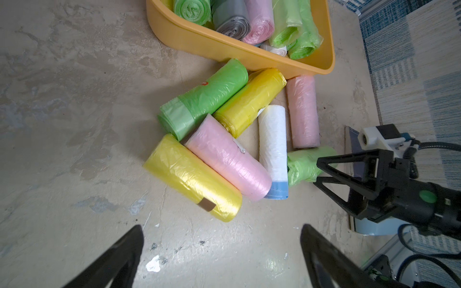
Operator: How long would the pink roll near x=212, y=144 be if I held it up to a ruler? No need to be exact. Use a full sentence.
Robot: Along its longest axis, the pink roll near x=212, y=144 measures 13cm.
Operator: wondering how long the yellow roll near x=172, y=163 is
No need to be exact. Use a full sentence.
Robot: The longest visible dimension of the yellow roll near x=172, y=163 is 12cm.
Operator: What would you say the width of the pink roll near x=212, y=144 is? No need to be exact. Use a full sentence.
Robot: A gripper closing on the pink roll near x=212, y=144 needs an opening of about 4cm.
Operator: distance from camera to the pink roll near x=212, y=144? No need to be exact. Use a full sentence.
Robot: The camera sees the pink roll near x=212, y=144 at a depth of 20cm.
